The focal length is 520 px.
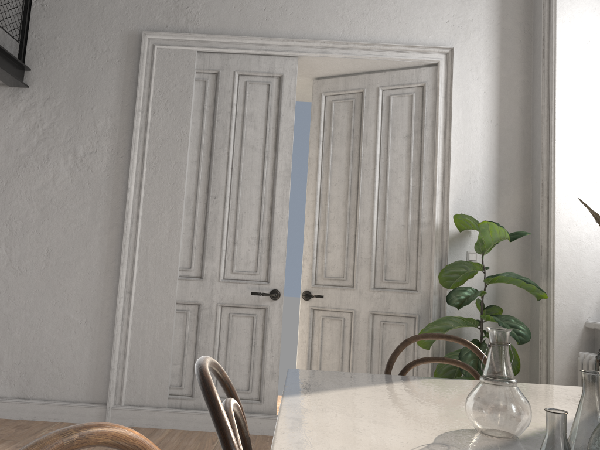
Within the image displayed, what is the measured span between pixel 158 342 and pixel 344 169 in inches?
77.0

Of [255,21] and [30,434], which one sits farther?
[255,21]

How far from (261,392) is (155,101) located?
2.32 meters

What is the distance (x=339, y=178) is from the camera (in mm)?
4222

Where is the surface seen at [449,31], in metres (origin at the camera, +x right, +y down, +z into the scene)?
(1.15, -1.53, 4.01)

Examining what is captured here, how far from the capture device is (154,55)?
3991 mm

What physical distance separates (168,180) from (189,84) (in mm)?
766

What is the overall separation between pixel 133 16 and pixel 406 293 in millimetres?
2996

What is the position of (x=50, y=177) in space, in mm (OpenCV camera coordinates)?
(-1882, -389, 3913)

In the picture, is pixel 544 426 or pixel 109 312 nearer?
pixel 544 426

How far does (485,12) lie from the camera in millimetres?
4016

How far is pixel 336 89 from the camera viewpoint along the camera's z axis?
4310 millimetres

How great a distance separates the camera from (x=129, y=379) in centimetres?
375

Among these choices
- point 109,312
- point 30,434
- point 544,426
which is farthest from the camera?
point 109,312

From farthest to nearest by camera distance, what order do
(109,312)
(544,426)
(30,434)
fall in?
(109,312)
(30,434)
(544,426)

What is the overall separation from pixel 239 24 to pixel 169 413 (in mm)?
2953

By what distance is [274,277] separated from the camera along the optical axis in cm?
384

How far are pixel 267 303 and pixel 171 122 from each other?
5.08 ft

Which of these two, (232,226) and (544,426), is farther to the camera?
(232,226)

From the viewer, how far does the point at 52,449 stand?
0.46 m

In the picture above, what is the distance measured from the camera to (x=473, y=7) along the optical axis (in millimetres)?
4024

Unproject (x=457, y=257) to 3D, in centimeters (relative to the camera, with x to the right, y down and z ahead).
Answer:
(116, 21, 382)

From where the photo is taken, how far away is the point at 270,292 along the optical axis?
382 centimetres
